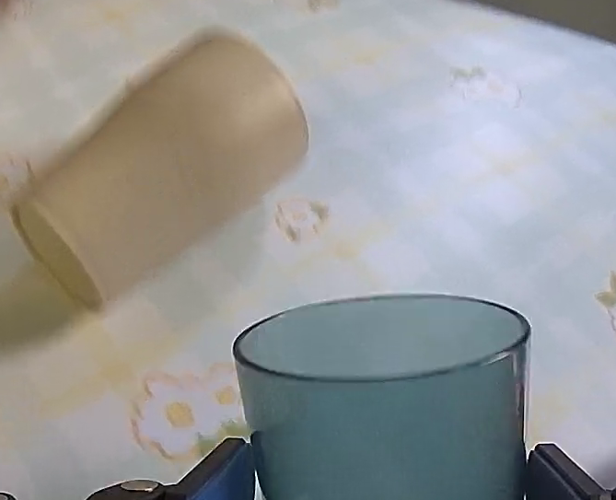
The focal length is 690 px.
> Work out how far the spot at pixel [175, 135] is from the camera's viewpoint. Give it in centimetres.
Looks like 23.0 cm.
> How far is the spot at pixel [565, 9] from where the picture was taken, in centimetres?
136.0 cm or so.
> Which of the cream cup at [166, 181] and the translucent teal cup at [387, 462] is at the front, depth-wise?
It's the translucent teal cup.
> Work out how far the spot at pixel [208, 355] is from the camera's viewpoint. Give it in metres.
I'd estimate 0.243 m.
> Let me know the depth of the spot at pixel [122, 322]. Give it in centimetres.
24.6 cm, roughly.
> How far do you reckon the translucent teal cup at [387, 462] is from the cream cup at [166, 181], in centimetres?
Best guess: 14.3 cm.
